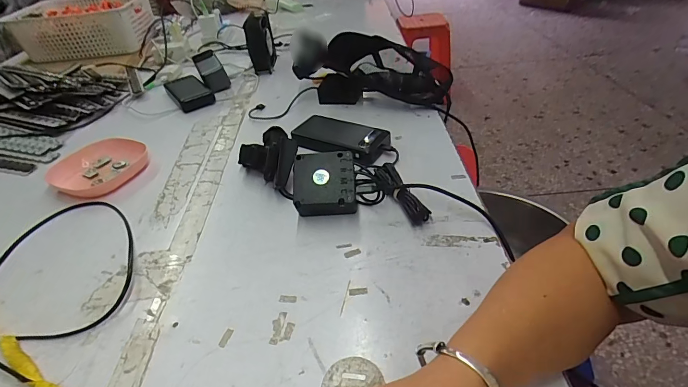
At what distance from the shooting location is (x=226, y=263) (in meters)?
0.451

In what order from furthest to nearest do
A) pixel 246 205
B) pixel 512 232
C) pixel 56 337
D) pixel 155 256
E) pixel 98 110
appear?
1. pixel 98 110
2. pixel 512 232
3. pixel 246 205
4. pixel 155 256
5. pixel 56 337

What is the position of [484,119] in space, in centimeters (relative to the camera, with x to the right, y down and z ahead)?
(78.1, -41.0, 207.2)

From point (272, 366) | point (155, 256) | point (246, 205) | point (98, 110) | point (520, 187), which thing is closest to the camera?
point (272, 366)

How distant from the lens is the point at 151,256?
18.60 inches

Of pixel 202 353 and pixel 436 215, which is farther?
pixel 436 215

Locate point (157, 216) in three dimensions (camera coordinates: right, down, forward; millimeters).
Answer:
(-267, 33, 533)

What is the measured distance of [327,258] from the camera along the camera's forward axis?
0.440m

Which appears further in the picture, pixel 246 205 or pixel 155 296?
pixel 246 205

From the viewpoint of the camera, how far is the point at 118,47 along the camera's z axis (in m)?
1.197

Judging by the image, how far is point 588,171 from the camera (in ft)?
5.380

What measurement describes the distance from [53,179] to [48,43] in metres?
0.808

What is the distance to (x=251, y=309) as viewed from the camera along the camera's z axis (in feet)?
1.306

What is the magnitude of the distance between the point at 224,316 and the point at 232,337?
0.029m

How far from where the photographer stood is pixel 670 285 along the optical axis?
0.866 ft

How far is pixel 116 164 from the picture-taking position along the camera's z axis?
645mm

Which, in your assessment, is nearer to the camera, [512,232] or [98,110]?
[512,232]

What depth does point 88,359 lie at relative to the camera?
0.370m

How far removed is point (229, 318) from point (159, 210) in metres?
0.238

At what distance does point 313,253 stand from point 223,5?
56.89 inches

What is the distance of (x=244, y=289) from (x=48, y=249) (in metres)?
0.303

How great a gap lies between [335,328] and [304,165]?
0.207m

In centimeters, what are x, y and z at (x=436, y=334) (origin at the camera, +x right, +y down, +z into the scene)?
(8.7, 13.4, 35.2)
